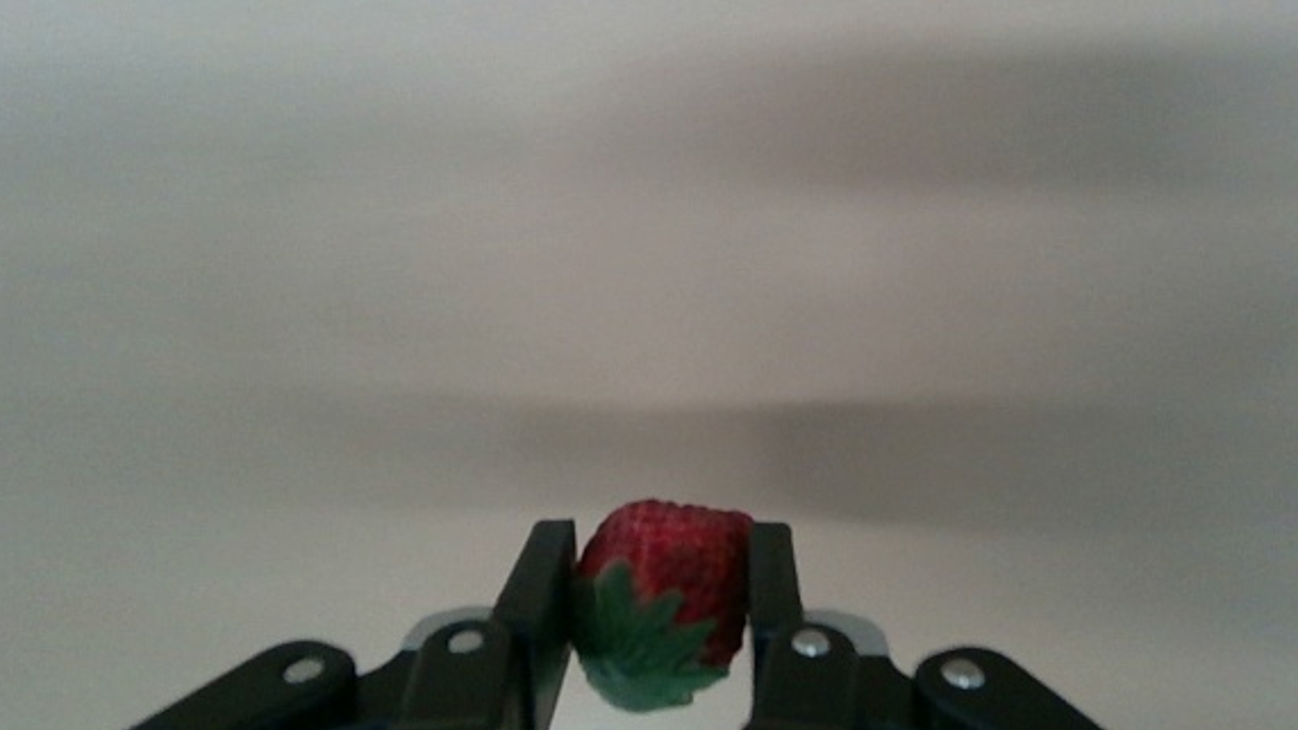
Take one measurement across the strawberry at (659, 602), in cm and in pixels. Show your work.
Actual span ≈ 3.1 cm
Opposite edges: (654, 707), (665, 500)
Span in pixels = √((665 - 654)² + (707 - 500)²) = 207 px
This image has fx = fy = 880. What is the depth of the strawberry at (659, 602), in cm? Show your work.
Distance = focal length · actual span / span in pixels = 880 · 3.1 / 207 = 13.2 cm
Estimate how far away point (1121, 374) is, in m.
0.20
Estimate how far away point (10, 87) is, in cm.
20.3
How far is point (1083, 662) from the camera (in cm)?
22.8
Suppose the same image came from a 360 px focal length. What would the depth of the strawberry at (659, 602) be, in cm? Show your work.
Distance = focal length · actual span / span in pixels = 360 · 3.1 / 207 = 5.4 cm
